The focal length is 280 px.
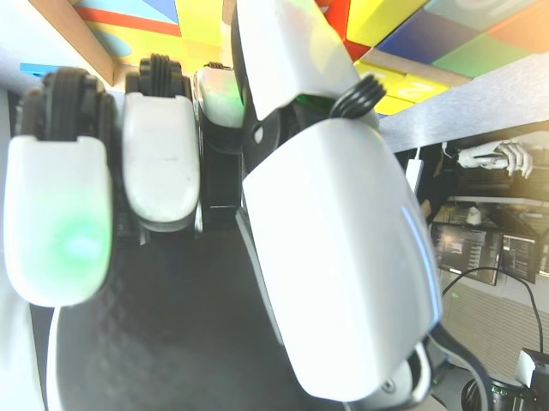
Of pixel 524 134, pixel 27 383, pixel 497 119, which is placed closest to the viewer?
pixel 497 119

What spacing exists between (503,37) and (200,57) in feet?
0.637

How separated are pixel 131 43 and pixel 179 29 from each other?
0.151 feet

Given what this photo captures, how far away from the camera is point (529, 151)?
74.4 centimetres

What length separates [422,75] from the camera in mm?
139

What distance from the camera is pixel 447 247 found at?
176.8 cm

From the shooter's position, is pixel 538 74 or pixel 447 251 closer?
pixel 538 74

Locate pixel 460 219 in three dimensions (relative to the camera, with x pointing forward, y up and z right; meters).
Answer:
(1.699, 0.005, 1.164)

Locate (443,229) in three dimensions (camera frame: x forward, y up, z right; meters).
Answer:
(1.797, -0.057, 1.115)

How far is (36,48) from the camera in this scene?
22.8 cm

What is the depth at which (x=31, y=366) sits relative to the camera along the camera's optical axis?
379 mm

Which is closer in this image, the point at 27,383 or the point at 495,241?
the point at 27,383

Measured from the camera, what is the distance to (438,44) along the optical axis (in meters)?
0.111

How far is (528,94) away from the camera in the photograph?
0.690ft

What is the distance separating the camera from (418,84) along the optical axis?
0.149m

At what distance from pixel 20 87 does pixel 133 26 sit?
283mm

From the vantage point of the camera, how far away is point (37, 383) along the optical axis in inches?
15.10

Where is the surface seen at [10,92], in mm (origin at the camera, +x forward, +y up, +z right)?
(341, 171, -357)

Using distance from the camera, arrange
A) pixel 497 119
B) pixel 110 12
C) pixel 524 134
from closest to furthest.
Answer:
pixel 110 12 → pixel 497 119 → pixel 524 134

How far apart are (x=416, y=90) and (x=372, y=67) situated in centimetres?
3.8

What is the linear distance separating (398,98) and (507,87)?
4.56 inches

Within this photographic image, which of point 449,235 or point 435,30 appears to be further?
point 449,235

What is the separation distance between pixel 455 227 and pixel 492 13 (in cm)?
195.7
